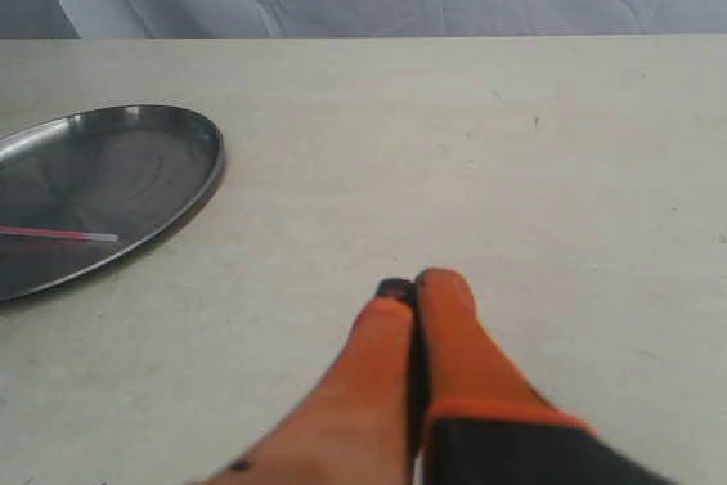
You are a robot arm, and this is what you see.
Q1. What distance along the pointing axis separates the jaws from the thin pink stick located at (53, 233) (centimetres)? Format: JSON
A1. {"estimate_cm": 32.6}

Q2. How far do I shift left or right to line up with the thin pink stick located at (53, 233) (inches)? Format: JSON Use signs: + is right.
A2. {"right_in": -10.3}

